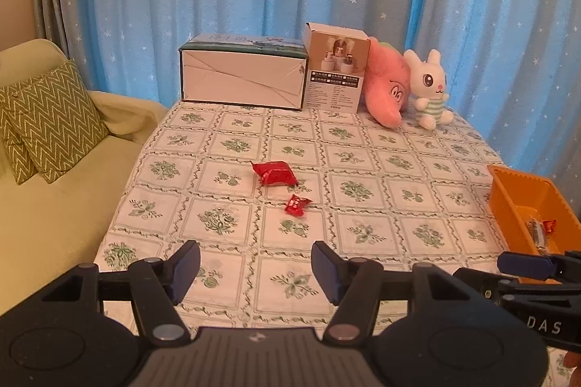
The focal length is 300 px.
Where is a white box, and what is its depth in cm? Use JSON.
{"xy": [225, 69], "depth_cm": 61.8}
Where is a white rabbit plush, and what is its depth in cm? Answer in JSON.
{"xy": [428, 85], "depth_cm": 59.3}
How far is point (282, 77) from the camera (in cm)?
62.1
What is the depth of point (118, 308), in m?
0.272
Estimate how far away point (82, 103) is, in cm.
103.8
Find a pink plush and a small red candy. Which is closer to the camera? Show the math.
Pink plush: pixel (385, 83), depth ≈ 63.5 cm
Small red candy: pixel (276, 172), depth ≈ 44.3 cm
Comparison: 44.3 < 63.5
Answer: small red candy
